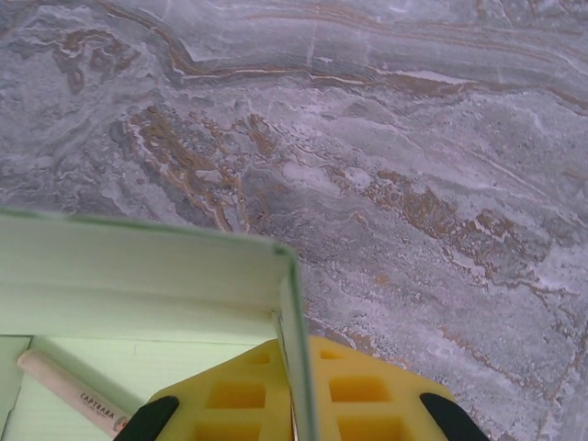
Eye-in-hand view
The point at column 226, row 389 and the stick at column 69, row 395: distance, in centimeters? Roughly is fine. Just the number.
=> 16
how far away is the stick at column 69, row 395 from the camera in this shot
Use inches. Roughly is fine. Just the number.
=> 7
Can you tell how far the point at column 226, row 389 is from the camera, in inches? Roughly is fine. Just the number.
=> 3
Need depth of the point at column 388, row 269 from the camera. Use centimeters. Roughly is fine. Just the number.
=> 22
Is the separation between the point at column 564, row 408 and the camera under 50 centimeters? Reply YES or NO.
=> YES
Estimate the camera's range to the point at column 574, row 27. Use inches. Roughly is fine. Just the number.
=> 11
